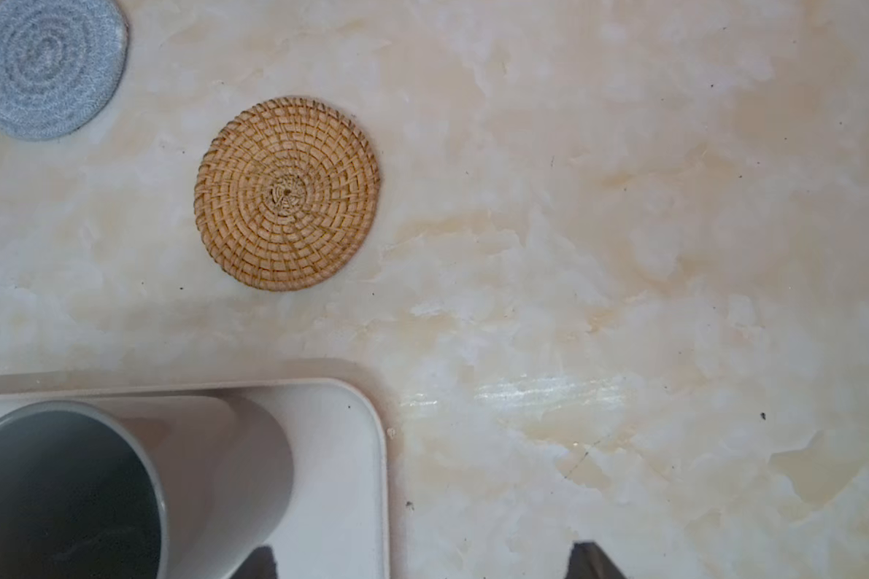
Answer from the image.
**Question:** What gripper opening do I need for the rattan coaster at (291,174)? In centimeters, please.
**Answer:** Roughly 10.6cm.

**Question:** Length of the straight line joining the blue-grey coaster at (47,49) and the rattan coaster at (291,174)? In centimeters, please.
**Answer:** Close to 18.0cm.

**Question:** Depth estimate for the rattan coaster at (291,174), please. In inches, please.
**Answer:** About 11.1in.

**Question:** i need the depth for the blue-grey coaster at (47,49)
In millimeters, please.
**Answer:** It's about 307mm away.

